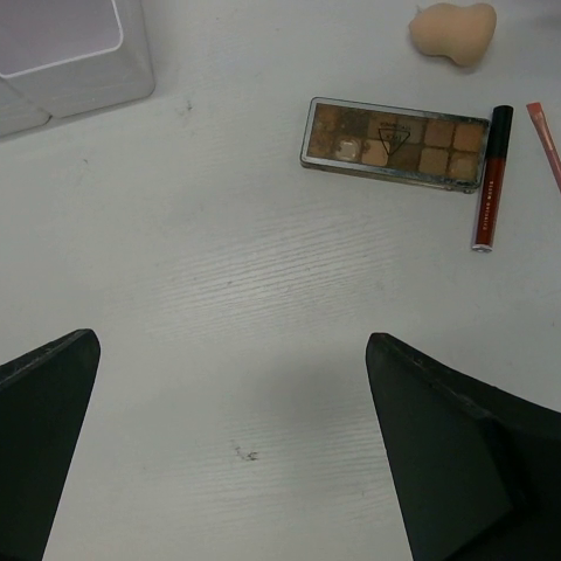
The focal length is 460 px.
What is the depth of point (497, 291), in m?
0.319
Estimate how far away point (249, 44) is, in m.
0.359
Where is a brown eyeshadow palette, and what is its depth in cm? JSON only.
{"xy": [396, 145], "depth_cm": 33.1}
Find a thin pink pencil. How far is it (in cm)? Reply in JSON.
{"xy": [556, 170], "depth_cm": 31.7}
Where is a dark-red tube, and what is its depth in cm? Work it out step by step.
Pixel: (489, 179)
Edge pixels: (482, 249), (503, 106)
Span in pixels = √((503 − 482)² + (249 − 106)²) = 145 px
Actual span ≈ 10.2 cm
Depth = focal length × actual span / span in pixels = 460 × 10.2 / 145 = 32.4 cm
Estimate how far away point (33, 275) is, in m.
0.374
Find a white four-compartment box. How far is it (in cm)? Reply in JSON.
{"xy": [8, 60], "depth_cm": 31.7}
